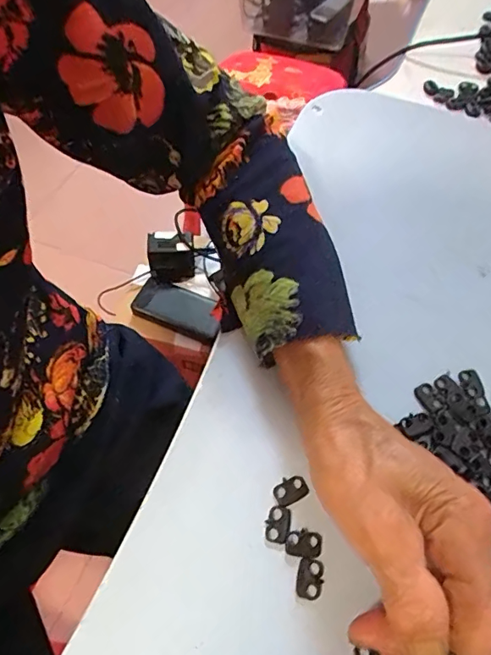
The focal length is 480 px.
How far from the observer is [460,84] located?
55.0 centimetres

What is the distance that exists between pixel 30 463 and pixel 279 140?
28.8 centimetres

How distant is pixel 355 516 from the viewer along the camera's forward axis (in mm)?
195

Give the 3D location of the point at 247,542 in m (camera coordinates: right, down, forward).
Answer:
(0.001, 0.113, 0.250)

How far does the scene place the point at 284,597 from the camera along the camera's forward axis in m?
0.24

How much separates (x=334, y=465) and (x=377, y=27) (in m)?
2.46

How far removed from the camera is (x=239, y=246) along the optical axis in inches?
11.56

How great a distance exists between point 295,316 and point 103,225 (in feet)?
2.18

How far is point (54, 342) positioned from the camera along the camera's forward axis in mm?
385

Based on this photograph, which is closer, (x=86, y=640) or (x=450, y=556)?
(x=450, y=556)

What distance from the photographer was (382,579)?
18.7 centimetres

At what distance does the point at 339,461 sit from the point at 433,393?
10.8 cm

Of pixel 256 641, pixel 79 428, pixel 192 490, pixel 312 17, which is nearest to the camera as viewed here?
pixel 256 641

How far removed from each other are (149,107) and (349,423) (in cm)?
20.3

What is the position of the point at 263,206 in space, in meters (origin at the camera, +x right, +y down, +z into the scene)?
(0.011, -0.074, 0.293)

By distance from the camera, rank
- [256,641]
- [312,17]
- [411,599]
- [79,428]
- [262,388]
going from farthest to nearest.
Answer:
[312,17]
[79,428]
[262,388]
[256,641]
[411,599]

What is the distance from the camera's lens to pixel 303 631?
9.03 inches

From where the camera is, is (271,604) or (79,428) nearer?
(271,604)

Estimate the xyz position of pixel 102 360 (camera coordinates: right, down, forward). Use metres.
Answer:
(-0.126, 0.029, 0.417)

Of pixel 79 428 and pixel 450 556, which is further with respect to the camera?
pixel 79 428

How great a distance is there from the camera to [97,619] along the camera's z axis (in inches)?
9.18

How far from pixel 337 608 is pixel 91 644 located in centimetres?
12.1

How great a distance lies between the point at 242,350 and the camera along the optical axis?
0.30m
